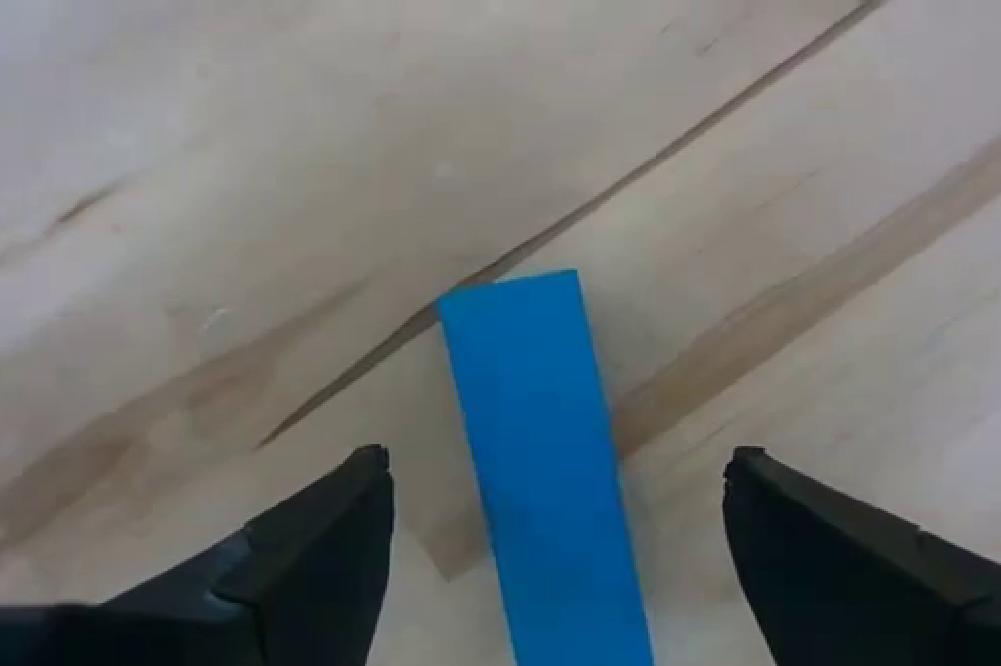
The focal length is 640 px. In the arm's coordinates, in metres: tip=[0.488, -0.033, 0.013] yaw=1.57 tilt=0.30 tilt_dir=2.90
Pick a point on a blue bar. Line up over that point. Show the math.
Blue bar: at (540, 476)
Where the gripper would land: (561, 473)
Error right in the picture ≈ -0.004 m
Error up in the picture ≈ 0.000 m
Picture right, in the arm's axes = (cos(yaw), sin(yaw)) = (cos(1.57), sin(1.57)) = (0.001, 1.000)
Picture up, in the arm's axes = (-sin(yaw), cos(yaw)) = (-1.000, 0.001)
Move = error right * picture right + error up * picture up = -0.004 * (0.001, 1.000) + 0.000 * (-1.000, 0.001) = (0.000, -0.004) m
Goal = tip + move = (0.488, -0.033) + (0.000, -0.004) = (0.488, -0.037) m
Length of the move = sqrt(0.000^2 + (-0.004)^2) = 0.004 m
Lined up already (within 0.02 m)? 0.004 < 0.02, so yes
